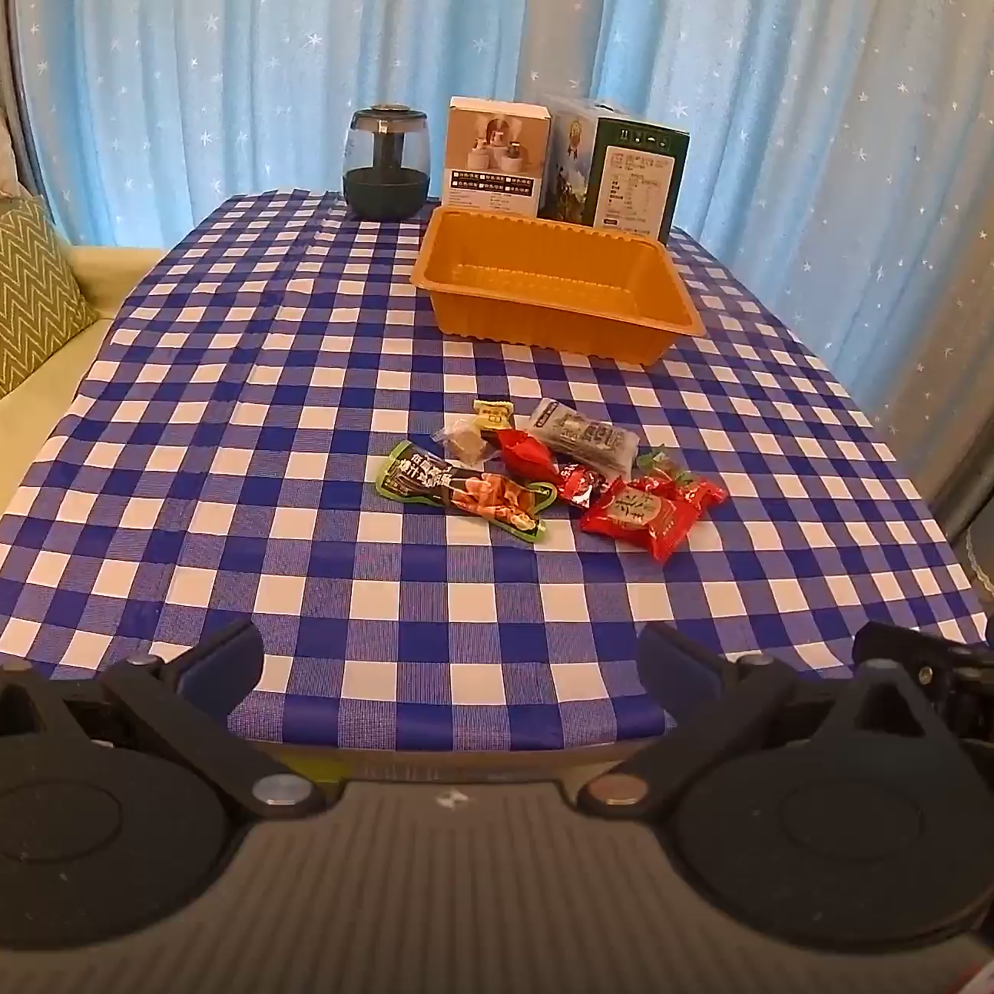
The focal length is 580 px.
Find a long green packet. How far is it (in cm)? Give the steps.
Location: (412, 473)
Endpoints: (384, 464), (538, 512)
Span in the image = sqrt((538 - 384)**2 + (512 - 464)**2) = 161 px
Real span ~ 10.8 cm
Depth = focal length * real span / span in the image = 580 * 10.8 / 161 = 38.9 cm
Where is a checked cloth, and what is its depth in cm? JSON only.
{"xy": [199, 487], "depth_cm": 38.0}
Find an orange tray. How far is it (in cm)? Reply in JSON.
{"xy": [511, 279], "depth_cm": 63.7}
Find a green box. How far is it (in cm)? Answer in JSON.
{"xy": [613, 167], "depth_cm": 60.9}
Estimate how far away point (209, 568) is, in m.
0.335
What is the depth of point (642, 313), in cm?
60.6
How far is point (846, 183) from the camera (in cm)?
76.7
